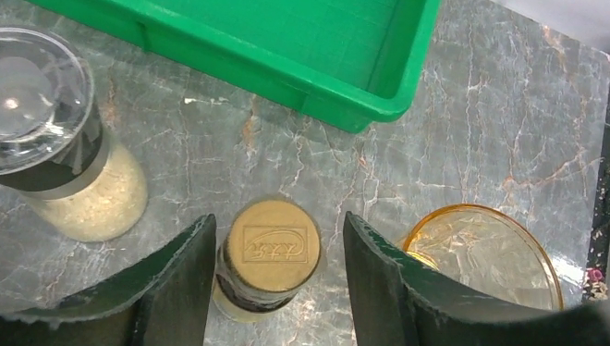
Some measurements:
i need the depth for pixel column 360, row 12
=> Approximately 35.2 centimeters.
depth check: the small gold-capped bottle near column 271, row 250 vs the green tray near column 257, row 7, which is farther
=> The green tray, it's more distant.
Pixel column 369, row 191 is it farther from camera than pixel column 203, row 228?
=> Yes.
